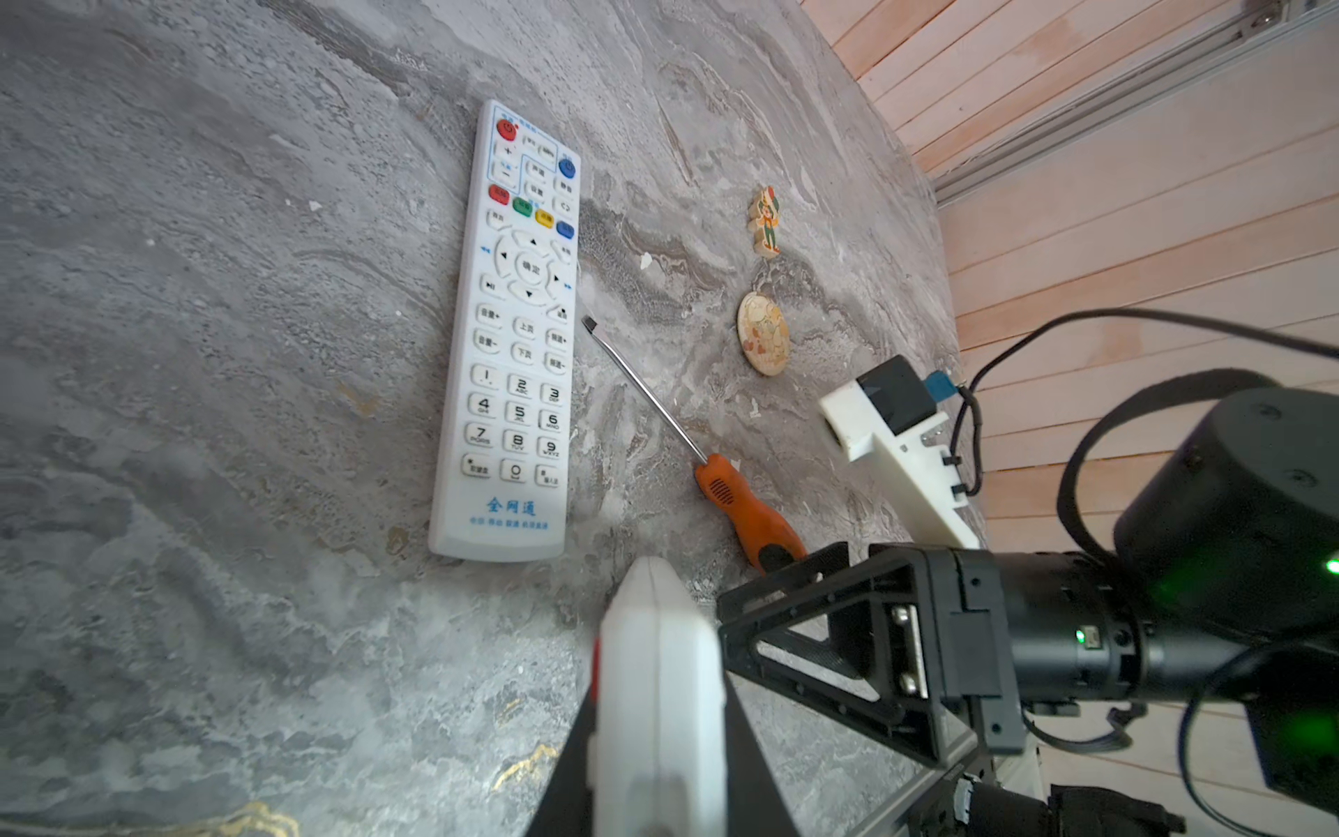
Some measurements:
* **lens-to-round wooden disc distance (m):** 0.334
* **the white remote control grip opening (m):** 0.047
* **spatial distance the screwdriver seen at (769, 542) to the round wooden disc seen at (764, 333) (m):** 0.141
* **est. length of the white remote control (m):** 0.180
